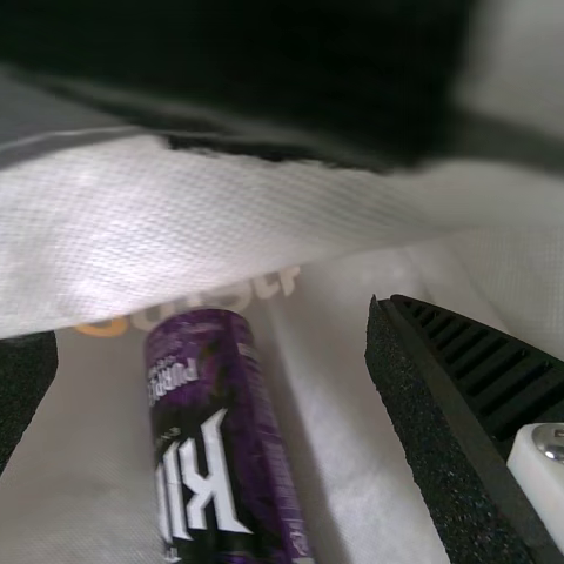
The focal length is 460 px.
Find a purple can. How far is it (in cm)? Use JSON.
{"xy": [226, 494], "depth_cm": 16.5}
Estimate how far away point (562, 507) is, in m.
0.054
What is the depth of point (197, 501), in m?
0.166
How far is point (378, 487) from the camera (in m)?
0.174
